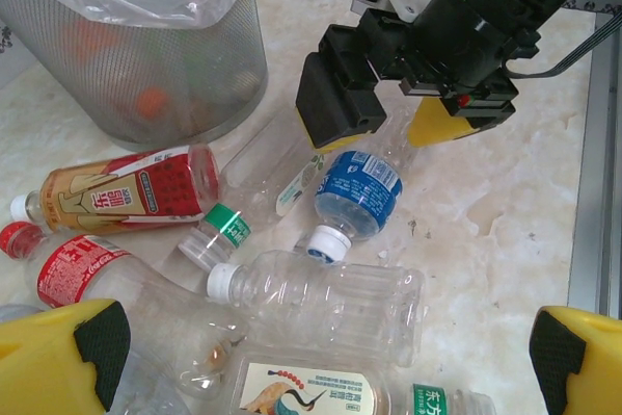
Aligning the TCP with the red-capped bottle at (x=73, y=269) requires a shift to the left.
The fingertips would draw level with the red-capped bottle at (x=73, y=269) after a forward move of 16.8 cm.
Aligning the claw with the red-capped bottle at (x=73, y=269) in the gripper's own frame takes 18.9 cm left and 12.3 cm down.
